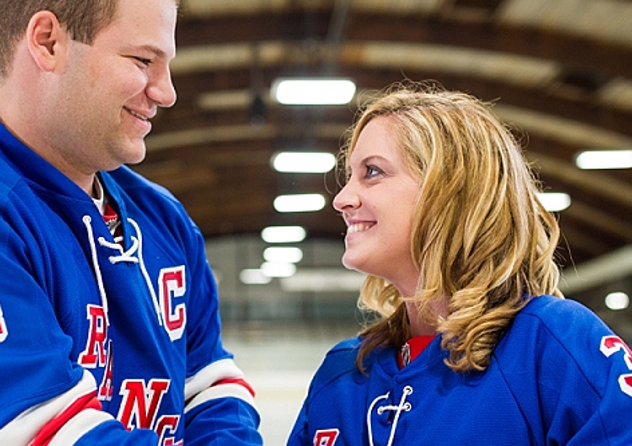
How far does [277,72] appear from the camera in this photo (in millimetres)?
14477

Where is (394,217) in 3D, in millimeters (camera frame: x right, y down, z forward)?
(123, -7, 1557)

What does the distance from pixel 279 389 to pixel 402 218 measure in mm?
19670

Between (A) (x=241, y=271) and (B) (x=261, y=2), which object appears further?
(A) (x=241, y=271)

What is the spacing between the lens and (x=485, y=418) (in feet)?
4.36

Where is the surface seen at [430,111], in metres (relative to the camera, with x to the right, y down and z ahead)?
(0.18, -0.18, 1.58)

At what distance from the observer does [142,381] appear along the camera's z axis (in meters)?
1.36

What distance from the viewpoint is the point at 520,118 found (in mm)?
15690

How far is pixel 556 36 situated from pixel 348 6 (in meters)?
2.62

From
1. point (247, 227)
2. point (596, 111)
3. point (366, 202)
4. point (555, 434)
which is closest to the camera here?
point (555, 434)

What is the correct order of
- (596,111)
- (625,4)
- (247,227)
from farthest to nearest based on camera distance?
(247,227) > (596,111) > (625,4)

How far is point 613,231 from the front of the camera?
22.4 metres

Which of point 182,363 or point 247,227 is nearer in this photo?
point 182,363

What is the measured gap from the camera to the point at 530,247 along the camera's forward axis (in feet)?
4.97

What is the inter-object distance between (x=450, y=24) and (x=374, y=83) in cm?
226

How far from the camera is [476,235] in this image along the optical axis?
1.49 meters

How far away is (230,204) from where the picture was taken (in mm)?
24017

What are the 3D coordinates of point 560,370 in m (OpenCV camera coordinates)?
(0.32, 0.19, 1.27)

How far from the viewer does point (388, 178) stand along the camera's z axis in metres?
1.58

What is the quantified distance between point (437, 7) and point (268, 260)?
13.6 m

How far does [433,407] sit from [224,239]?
2418 cm

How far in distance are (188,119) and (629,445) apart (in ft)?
50.7

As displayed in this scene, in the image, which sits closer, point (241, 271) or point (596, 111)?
point (596, 111)
